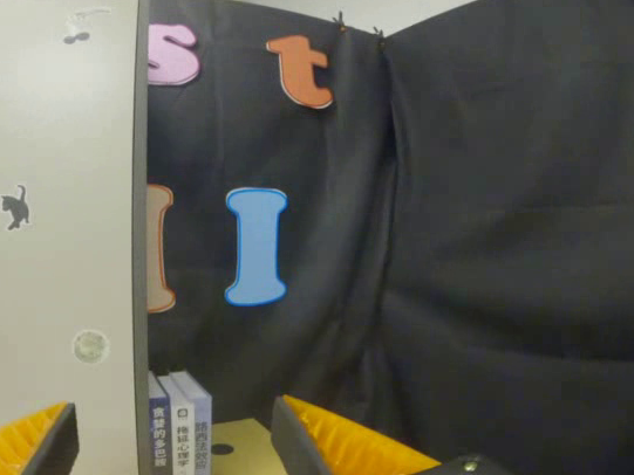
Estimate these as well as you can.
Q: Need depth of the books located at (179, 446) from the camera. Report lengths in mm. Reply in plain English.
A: The books located at (179, 446) sits about 474 mm away.
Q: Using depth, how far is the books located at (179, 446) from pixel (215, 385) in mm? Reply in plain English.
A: ~441 mm
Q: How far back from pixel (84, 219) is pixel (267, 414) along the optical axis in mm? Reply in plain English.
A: 620 mm farther.
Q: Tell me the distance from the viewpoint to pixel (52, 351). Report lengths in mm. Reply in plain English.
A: Pixel (52, 351) sits about 332 mm away.
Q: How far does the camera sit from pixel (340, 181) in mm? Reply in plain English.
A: About 1031 mm.
